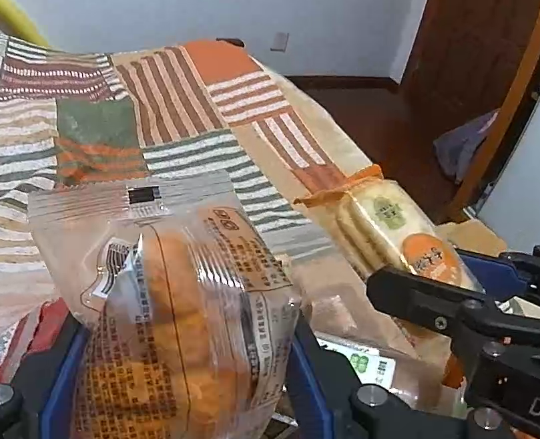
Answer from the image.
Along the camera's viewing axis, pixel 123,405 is 9 cm out.
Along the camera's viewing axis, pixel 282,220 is 40 cm out.
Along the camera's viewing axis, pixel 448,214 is 141 cm out.
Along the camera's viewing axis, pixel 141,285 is 9 cm out.
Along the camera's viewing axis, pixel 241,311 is 9 cm out.
